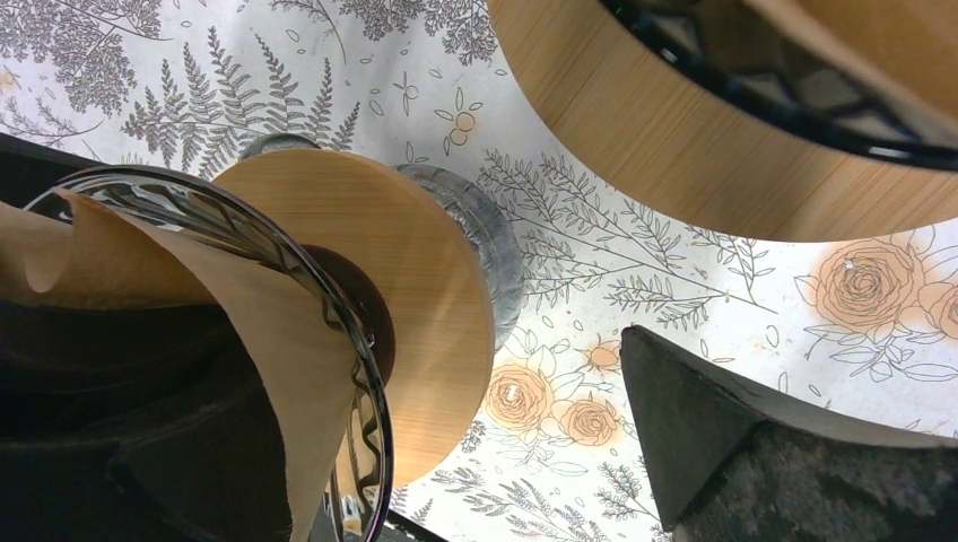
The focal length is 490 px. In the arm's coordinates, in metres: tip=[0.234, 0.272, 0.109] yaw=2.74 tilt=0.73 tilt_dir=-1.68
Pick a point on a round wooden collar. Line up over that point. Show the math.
Round wooden collar: at (418, 281)
Where the gripper would land: (481, 336)
Offset right in the image ~ -0.017 m
Offset up in the image ~ 0.018 m
Image right, in the arm's axes = (cos(yaw), sin(yaw)) = (cos(2.74), sin(2.74)) = (-0.920, 0.391)
Image up, in the arm's axes = (-sin(yaw), cos(yaw)) = (-0.391, -0.920)
Move = offset right * image right + offset up * image up = -0.017 * (-0.920, 0.391) + 0.018 * (-0.391, -0.920) = (0.009, -0.023) m
Goal = tip + move = (0.234, 0.272) + (0.009, -0.023) = (0.243, 0.249) m
Length of the move = sqrt(0.009**2 + (-0.023)**2) = 0.025 m
Lined up before moving (within 0.02 m)? 0.025 >= 0.02, so no
